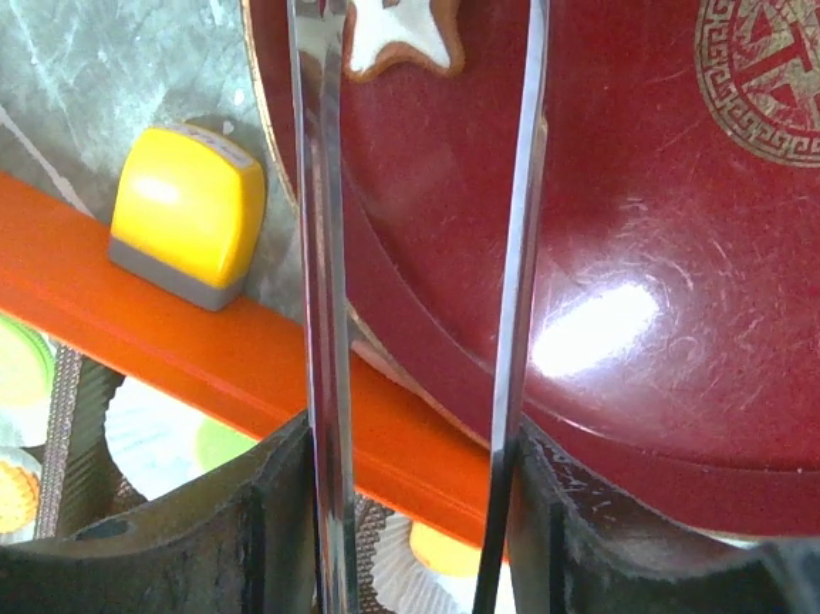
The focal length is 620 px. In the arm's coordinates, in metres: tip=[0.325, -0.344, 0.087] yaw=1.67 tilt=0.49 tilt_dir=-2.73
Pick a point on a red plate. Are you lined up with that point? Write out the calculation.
Red plate: at (788, 347)
Spot straight below the gripper: (457, 315)
Gap right in the image ≈ 0.105 m
Gap up in the image ≈ -0.002 m
Image right, in the arm's axes = (cos(yaw), sin(yaw)) = (cos(1.67), sin(1.67)) = (-0.099, 0.995)
Image up, in the arm's axes = (-sin(yaw), cos(yaw)) = (-0.995, -0.099)
Move = gap right × image right + gap up × image up = 0.105 × (-0.099, 0.995) + (-0.002) × (-0.995, -0.099) = (-0.008, 0.105) m
Goal = tip + move = (0.325, -0.344) + (-0.008, 0.105) = (0.317, -0.239) m
Length of the move = √((-0.008)² + 0.105²) = 0.105 m
Lined up (within 0.02 m)? 0.105 ≥ 0.02, so no
